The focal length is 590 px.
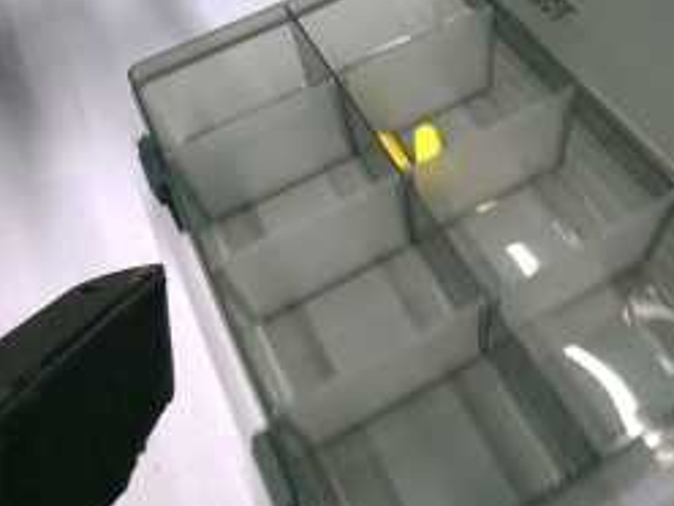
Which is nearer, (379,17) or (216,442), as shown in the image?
(216,442)

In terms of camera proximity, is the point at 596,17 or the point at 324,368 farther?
the point at 596,17

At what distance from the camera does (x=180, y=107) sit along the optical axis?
0.241m

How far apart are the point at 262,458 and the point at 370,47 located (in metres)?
0.180

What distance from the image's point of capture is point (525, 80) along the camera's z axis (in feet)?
0.771

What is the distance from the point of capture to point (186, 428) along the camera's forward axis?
0.640ft

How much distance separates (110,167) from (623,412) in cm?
21.8

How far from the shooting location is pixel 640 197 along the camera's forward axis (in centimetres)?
19.7

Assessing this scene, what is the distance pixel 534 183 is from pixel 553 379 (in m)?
0.074

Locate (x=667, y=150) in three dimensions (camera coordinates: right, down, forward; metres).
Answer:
(0.121, -0.037, 0.204)

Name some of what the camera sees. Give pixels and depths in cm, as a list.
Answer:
- box (232,164): 21.3 cm

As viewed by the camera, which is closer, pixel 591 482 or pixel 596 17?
pixel 591 482

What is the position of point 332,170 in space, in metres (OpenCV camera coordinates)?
(-0.001, -0.033, 0.234)

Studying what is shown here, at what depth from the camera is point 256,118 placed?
201mm

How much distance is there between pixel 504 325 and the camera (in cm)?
14.9

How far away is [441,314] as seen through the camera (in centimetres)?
19.5

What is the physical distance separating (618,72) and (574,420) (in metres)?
0.154

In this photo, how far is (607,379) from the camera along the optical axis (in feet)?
0.570
